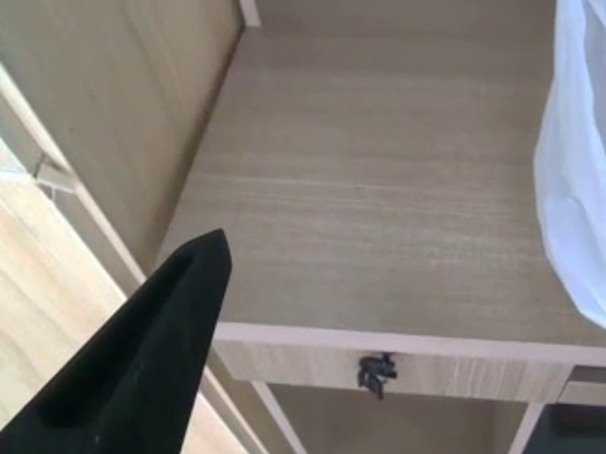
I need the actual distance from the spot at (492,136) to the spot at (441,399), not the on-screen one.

0.595 meters

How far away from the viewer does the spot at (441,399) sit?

0.979 meters

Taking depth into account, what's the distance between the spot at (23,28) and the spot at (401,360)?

0.327 meters

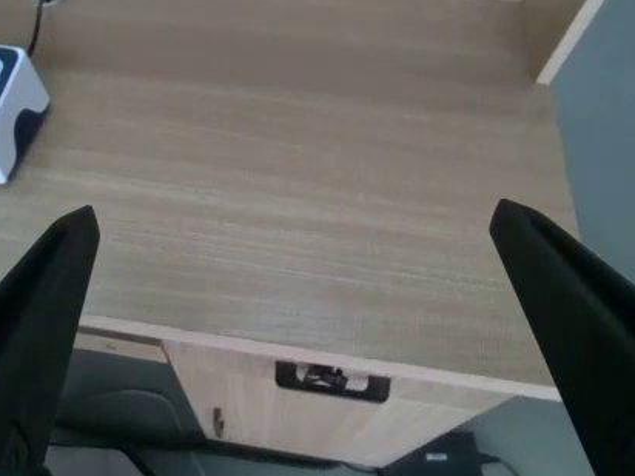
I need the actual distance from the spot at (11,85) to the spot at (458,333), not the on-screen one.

0.429 meters

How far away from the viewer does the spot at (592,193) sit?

1.532 meters

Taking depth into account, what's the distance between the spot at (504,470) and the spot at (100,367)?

0.876 meters

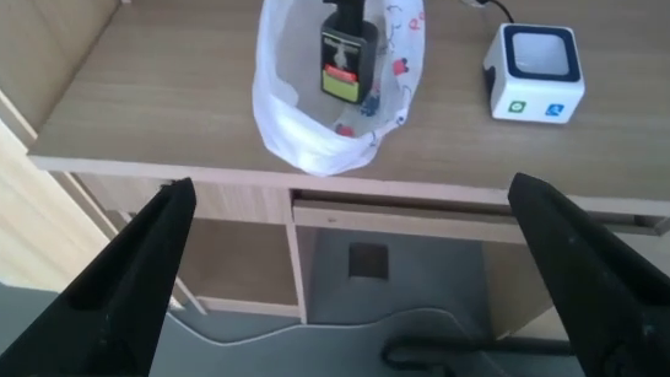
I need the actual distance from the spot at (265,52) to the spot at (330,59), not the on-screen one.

0.107 meters

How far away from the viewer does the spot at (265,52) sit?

0.422 meters

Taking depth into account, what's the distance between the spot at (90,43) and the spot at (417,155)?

0.519 meters

